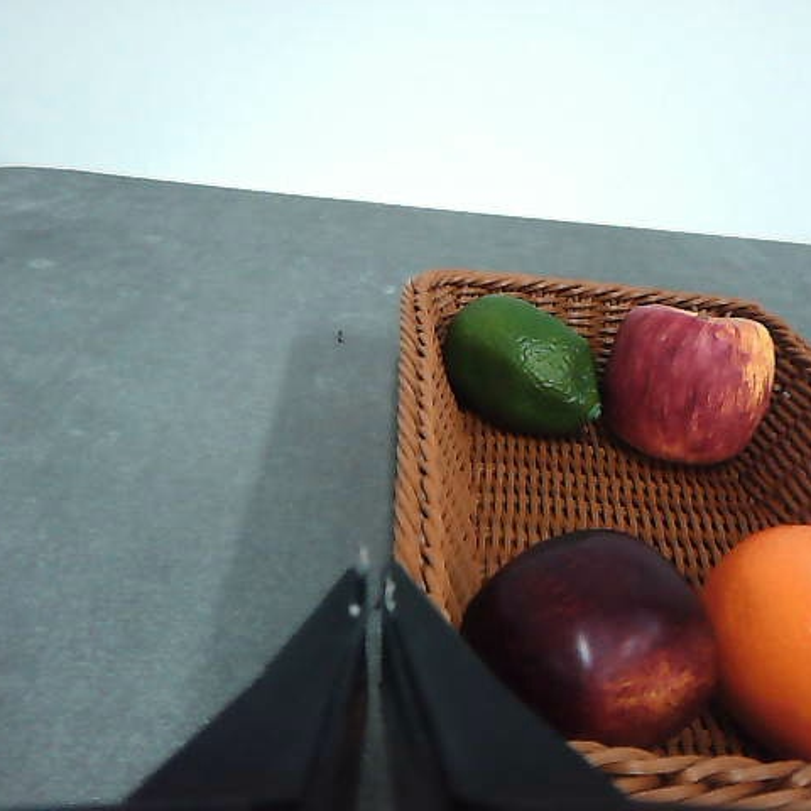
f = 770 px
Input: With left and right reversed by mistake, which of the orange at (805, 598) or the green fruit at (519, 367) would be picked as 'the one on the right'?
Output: the green fruit
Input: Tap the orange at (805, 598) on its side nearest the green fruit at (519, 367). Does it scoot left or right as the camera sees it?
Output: right
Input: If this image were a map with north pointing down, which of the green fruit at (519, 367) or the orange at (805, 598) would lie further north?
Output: the orange
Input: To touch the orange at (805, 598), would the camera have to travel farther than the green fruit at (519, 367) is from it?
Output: no
